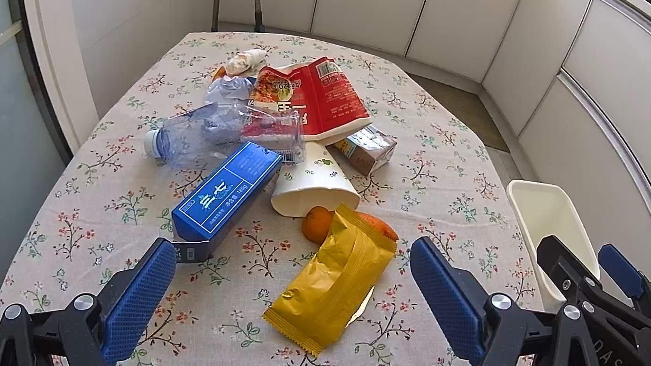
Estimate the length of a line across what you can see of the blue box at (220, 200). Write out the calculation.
Physical size ≈ 4.3 cm
Edge pixels: (200, 184), (240, 216)
Apparent size = √((240 - 200)² + (216 - 184)²) = 51 px
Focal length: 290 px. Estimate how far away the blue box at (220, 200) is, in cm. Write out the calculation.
Depth = focal length · physical size / apparent size = 290 · 4.3 / 51 = 24.5 cm
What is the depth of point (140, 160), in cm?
31.0
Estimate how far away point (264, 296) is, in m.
0.234
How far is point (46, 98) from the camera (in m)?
0.244
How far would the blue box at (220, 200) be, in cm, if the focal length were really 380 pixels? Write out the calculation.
Depth = focal length · physical size / apparent size = 380 · 4.3 / 51 = 32.0 cm
